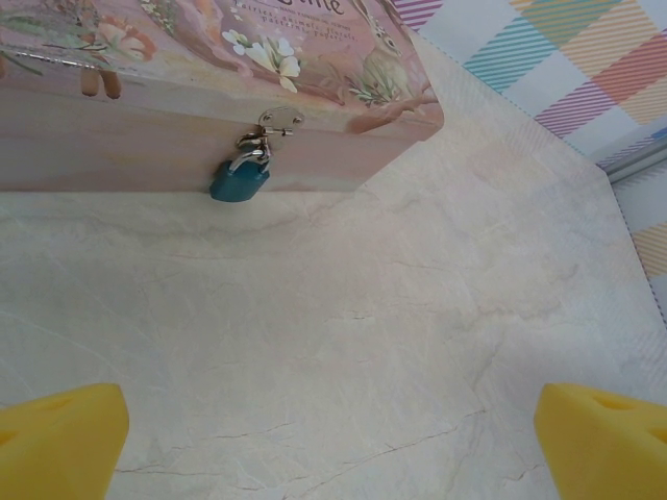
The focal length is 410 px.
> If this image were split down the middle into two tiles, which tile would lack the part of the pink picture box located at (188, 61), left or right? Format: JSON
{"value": "right"}
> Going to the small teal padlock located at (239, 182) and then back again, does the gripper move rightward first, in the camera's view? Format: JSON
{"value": "no"}
